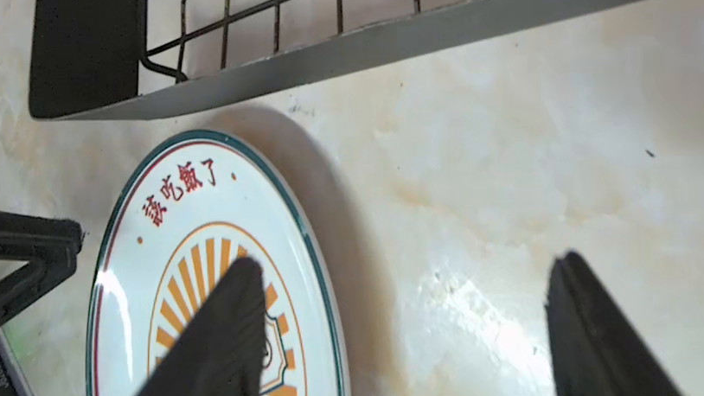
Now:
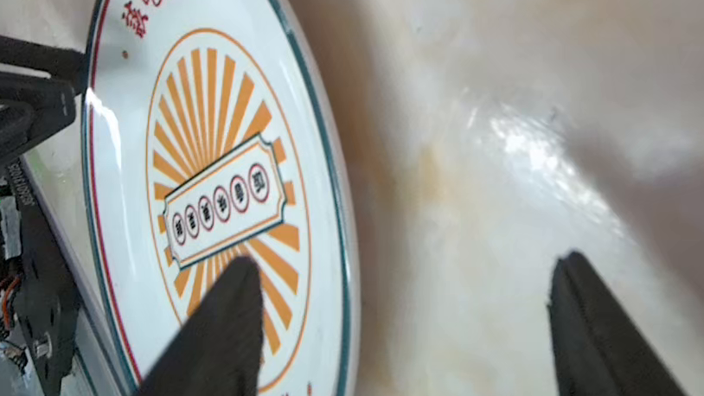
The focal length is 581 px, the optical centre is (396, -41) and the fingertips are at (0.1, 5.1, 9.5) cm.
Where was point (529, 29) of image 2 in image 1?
[518, 288]
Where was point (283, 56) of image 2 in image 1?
[296, 251]
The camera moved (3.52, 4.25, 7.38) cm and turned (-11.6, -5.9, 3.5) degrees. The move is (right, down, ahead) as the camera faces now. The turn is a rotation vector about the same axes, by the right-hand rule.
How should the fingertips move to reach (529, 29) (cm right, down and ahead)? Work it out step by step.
In image 1: (518, 288)
Lens distortion: small, but non-square pixels can throw off triangulation
Depth ≈ 12.3 cm
Right of the camera = (x - centre x) × depth / focal length = (529 - 396) × 12.3 / 581 = 2.8 cm
Down from the camera = (y - centre y) × depth / focal length = (29 - (-41)) × 12.3 / 581 = 1.5 cm
From the fingertips = (right, down, depth) - fingertips = (2.8, 1.5, 12.3) - (0.1, 5.1, 9.5) = (2.7, -3.6, 2.8) cm
Would closing now pinch that exact spot? no
